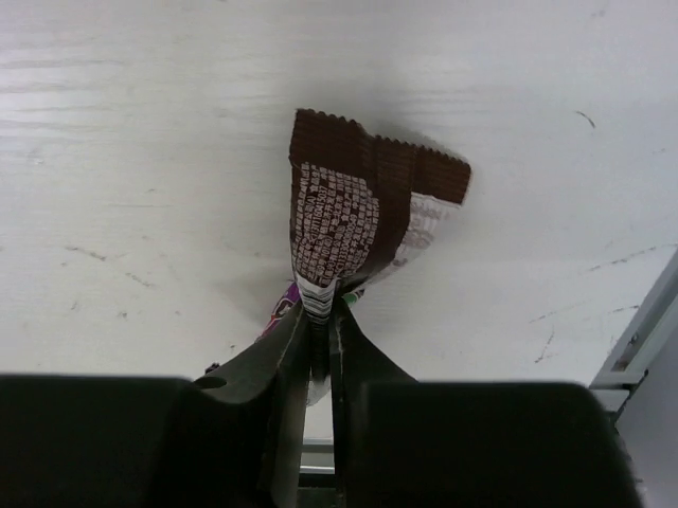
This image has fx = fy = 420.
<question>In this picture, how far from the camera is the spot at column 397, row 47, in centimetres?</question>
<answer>about 11.4 centimetres</answer>
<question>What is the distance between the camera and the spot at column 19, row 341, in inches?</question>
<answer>about 7.8 inches</answer>
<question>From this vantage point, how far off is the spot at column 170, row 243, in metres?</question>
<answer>about 0.159 metres</answer>
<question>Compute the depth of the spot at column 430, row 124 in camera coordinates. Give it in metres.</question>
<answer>about 0.128 metres</answer>
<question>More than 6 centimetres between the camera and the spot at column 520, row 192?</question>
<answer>yes</answer>
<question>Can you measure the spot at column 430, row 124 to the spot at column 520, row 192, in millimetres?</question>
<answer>about 41 millimetres</answer>
